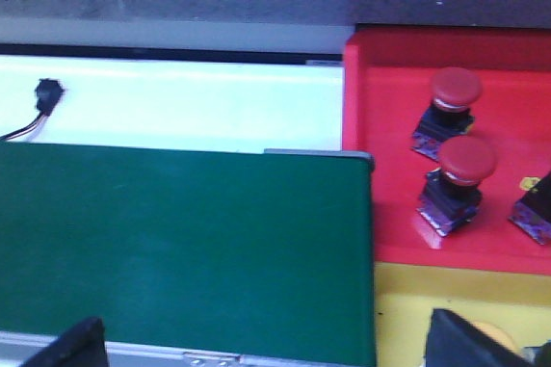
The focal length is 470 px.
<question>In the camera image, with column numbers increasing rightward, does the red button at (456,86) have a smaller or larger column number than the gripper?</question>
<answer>larger</answer>
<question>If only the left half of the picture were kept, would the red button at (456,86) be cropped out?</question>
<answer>yes</answer>
